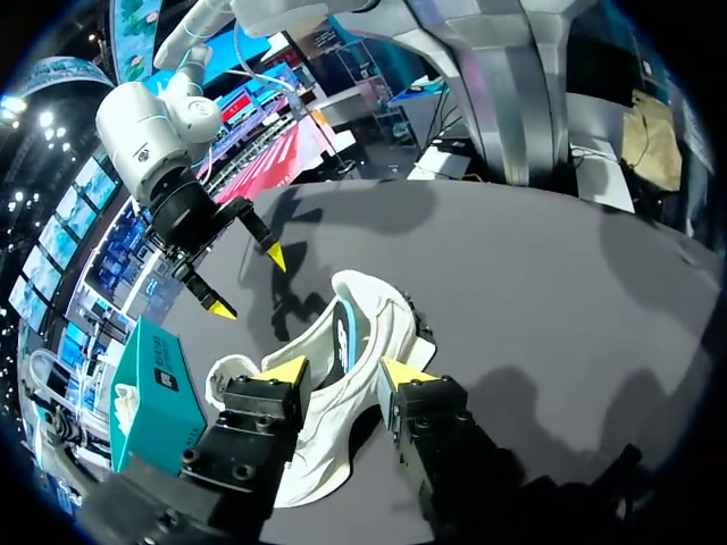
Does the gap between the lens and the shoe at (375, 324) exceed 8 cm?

yep

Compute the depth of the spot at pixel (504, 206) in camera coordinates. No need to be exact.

30 cm or so.

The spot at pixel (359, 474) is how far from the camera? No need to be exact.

I'd say 19 cm.

